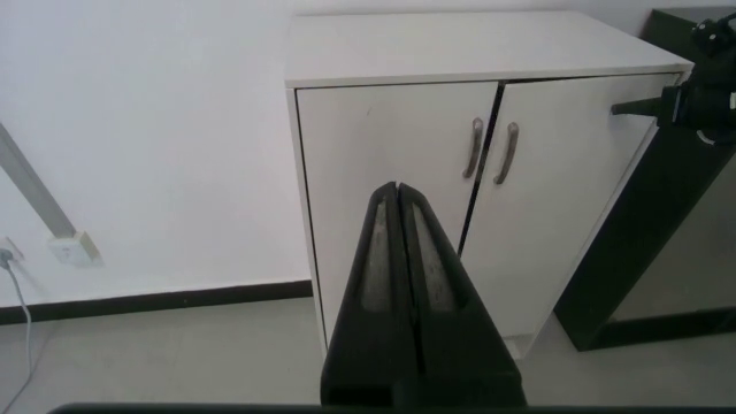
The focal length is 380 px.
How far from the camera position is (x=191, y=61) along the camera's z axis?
23.88 inches

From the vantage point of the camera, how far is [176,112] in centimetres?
65.5

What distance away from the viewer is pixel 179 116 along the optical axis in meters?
0.662

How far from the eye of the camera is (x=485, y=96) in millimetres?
423

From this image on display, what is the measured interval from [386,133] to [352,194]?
0.093 metres

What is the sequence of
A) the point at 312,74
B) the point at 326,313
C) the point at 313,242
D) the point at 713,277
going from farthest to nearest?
the point at 713,277 > the point at 326,313 > the point at 313,242 > the point at 312,74

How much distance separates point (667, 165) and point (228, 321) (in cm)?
99.2

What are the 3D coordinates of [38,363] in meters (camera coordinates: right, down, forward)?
(-0.773, 0.360, 0.886)

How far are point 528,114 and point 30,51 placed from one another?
2.382 feet

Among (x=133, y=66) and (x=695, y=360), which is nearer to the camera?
(x=133, y=66)

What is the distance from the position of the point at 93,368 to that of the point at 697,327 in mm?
1477

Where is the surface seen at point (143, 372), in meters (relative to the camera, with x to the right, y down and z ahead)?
(-0.519, 0.374, 0.872)

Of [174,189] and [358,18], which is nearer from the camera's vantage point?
[358,18]

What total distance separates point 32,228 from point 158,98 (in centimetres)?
43.2

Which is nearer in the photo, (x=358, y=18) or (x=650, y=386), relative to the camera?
(x=358, y=18)

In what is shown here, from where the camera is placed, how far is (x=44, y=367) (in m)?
0.880

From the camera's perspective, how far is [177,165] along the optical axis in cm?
72.0

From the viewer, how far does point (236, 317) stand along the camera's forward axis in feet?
3.168

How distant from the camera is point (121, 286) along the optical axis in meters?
0.916

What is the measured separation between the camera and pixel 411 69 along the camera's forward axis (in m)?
0.404

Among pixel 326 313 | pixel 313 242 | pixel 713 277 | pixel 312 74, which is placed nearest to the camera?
pixel 312 74

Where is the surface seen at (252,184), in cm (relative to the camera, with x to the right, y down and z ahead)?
(-23.2, -5.5, 76.9)

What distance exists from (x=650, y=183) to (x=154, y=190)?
36.83 inches
